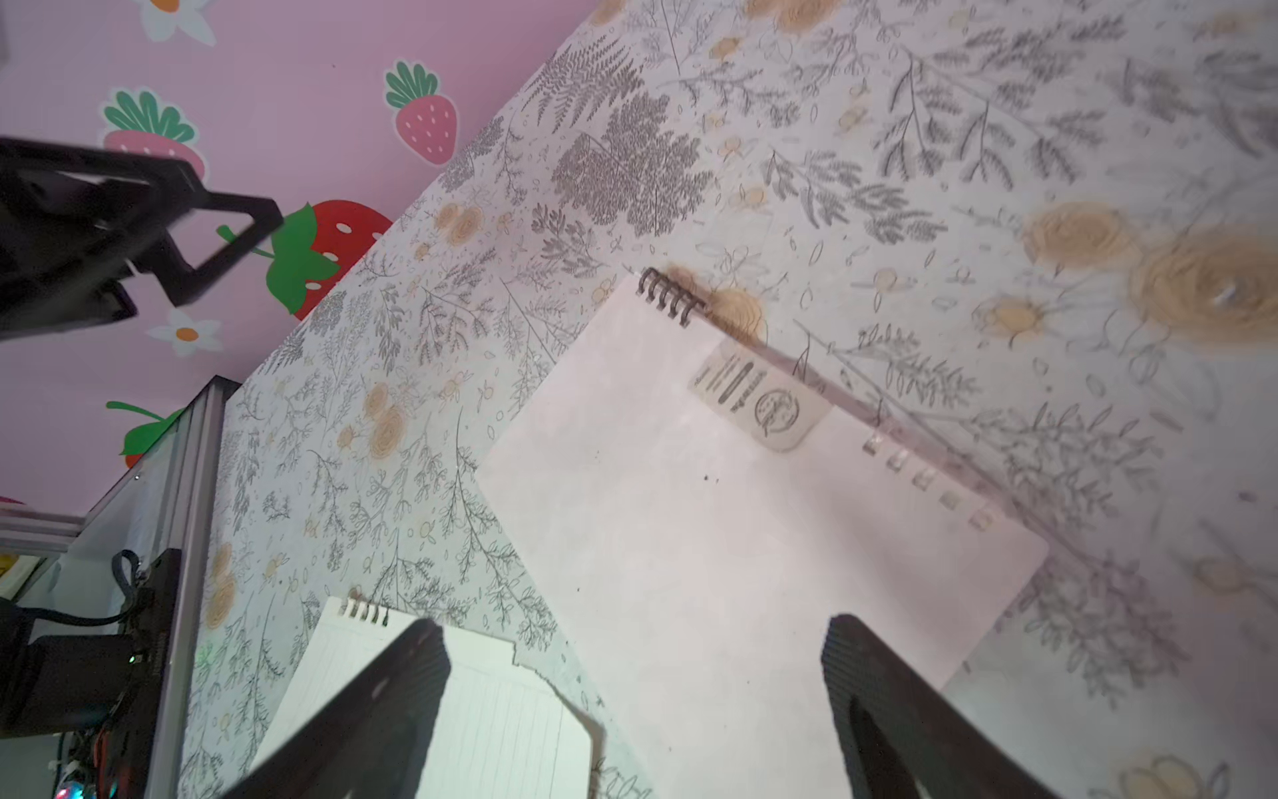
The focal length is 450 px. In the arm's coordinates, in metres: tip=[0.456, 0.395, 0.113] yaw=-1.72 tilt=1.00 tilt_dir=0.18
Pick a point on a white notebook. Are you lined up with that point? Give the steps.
White notebook: pixel (699, 544)
Spot straight below the gripper: (748, 640)
Error right in the picture ≈ -0.018 m
Error up in the picture ≈ 0.036 m
Picture right, in the arm's axes = (cos(yaw), sin(yaw)) = (cos(-1.72), sin(-1.72)) = (-0.149, -0.989)
Picture up, in the arm's axes = (-sin(yaw), cos(yaw)) = (0.989, -0.149)
Move = error right × picture right + error up × picture up = -0.018 × (-0.149, -0.989) + 0.036 × (0.989, -0.149) = (0.038, 0.012) m
Goal = tip + move = (0.456, 0.395) + (0.038, 0.012) = (0.494, 0.407) m
Distance to move = √(0.038² + 0.012²) = 0.040 m
Lined up (within 0.02 m)? 0.040 ≥ 0.02, so no
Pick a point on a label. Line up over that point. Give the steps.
Label: pixel (739, 384)
Spot straight below the gripper: (748, 640)
Error right in the picture ≈ 0.007 m (measured parallel to the ground, though from here the point appears left of the landing spot)
Error up in the picture ≈ 0.104 m
Picture right, in the arm's axes = (cos(yaw), sin(yaw)) = (cos(-1.72), sin(-1.72)) = (-0.149, -0.989)
Picture up, in the arm's axes = (-sin(yaw), cos(yaw)) = (0.989, -0.149)
Move = error right × picture right + error up × picture up = 0.007 × (-0.149, -0.989) + 0.104 × (0.989, -0.149) = (0.102, -0.022) m
Goal = tip + move = (0.456, 0.395) + (0.102, -0.022) = (0.558, 0.373) m
Distance to move = √(0.102² + (-0.022)²) = 0.104 m
Lined up already (within 0.02 m)? 0.104 ≥ 0.02, so no
